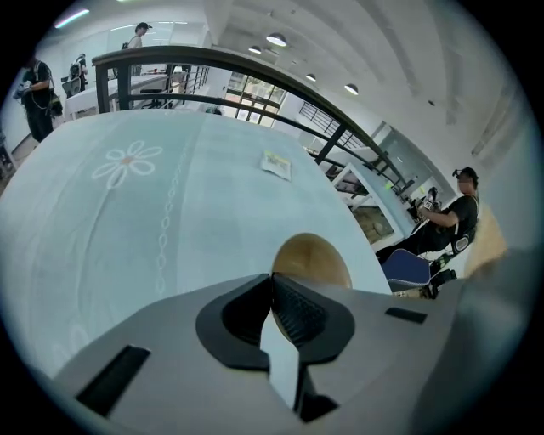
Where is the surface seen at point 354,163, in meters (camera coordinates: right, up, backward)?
(0.761, 0.451, -1.008)

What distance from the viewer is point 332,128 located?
4639 millimetres

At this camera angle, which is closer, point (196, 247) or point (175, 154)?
point (196, 247)

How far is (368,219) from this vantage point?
7.272 feet

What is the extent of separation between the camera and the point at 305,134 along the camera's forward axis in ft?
18.480

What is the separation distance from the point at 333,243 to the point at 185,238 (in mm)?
270

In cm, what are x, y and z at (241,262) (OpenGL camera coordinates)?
(-3.8, -6.6, -16.0)

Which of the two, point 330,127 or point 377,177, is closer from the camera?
point 377,177

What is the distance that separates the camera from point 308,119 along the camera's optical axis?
544.5 centimetres

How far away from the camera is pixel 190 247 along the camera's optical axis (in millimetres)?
143

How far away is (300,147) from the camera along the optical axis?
0.526m

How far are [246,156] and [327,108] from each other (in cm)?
73.7

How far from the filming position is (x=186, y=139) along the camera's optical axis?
257 millimetres

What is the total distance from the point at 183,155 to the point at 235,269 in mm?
246

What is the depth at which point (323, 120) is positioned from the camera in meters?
4.846

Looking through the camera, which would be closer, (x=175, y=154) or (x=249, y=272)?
(x=249, y=272)

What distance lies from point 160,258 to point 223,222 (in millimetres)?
97

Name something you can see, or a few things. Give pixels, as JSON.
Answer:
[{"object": "bowl", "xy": [312, 260]}, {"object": "dark railing", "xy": [257, 68]}]
